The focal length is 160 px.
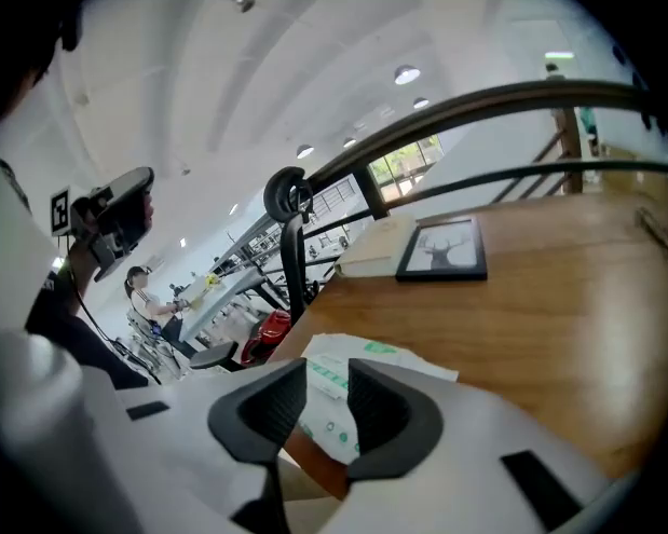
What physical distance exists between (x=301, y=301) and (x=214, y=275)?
1594mm

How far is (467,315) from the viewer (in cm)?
17.2

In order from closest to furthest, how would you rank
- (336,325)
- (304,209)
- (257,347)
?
(336,325)
(304,209)
(257,347)

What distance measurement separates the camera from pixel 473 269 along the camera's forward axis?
8.16 inches

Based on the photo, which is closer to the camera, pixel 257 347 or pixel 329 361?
pixel 329 361

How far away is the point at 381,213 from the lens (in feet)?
1.95

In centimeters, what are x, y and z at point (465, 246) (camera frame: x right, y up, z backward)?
(24.2, 4.0, -25.5)

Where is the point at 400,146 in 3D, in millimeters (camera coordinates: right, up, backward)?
(200, 363, -411)

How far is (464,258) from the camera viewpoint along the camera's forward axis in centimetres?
23.5

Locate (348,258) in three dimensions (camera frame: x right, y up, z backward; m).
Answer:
(0.033, 0.020, -0.378)

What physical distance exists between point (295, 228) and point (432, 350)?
0.39m

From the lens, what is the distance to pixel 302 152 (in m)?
3.67

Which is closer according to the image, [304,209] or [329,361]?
[329,361]

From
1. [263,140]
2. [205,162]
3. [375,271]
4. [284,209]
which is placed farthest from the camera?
[263,140]

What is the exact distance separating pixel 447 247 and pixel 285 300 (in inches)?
65.11

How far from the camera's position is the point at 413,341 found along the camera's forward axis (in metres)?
0.19

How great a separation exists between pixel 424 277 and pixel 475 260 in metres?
0.09

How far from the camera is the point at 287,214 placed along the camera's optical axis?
47.6 centimetres

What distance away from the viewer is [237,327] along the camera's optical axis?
229.7cm

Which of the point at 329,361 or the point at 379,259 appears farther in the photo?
the point at 379,259

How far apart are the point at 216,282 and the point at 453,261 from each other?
1.89 m

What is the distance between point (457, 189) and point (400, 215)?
21.4cm

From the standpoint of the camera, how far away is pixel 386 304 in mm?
265
